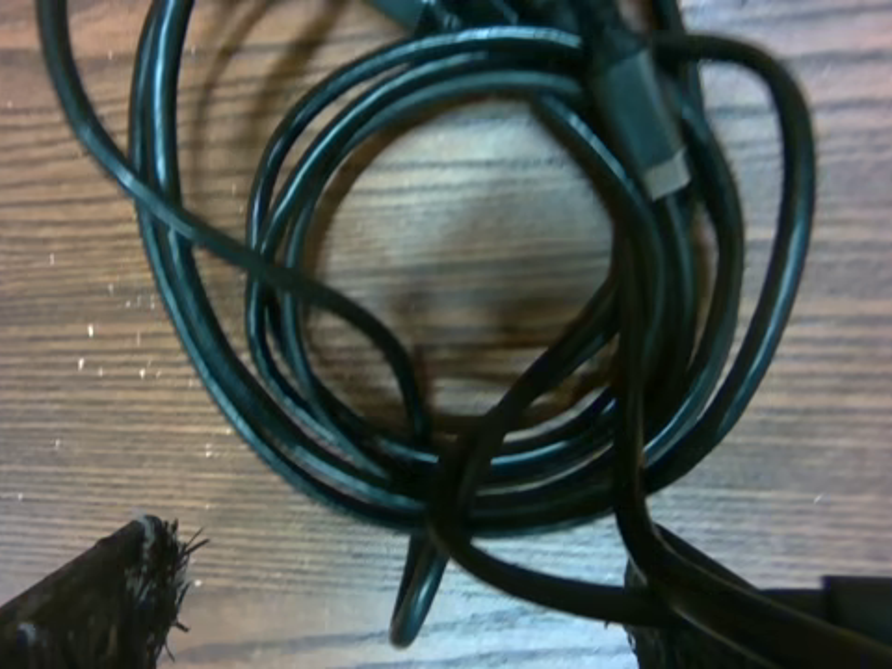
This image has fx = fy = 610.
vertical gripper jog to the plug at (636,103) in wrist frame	Up 6.3 cm.
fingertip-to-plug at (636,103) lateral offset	Right 4.3 cm.
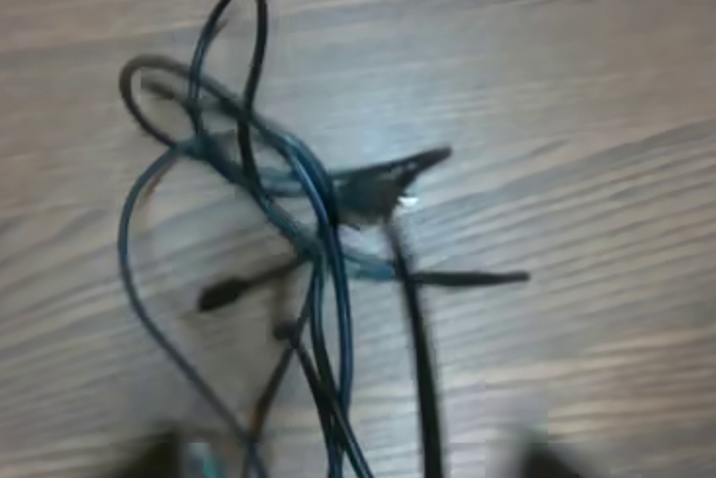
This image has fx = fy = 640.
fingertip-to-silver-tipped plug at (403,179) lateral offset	Right 2.4 cm.
